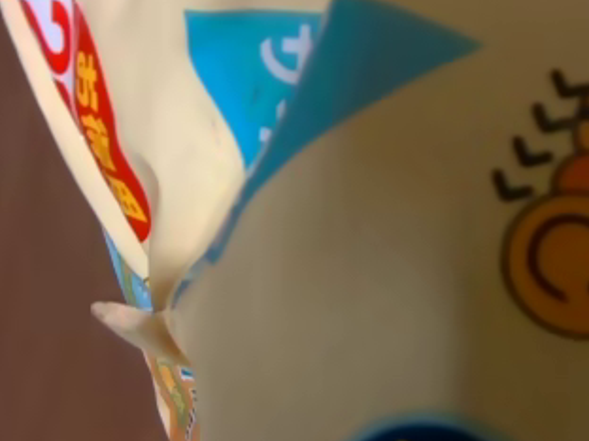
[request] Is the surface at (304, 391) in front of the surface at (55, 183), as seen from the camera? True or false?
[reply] true
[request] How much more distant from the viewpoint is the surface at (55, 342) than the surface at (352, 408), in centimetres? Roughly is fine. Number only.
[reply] 19
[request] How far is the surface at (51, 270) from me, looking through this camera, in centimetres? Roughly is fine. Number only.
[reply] 25
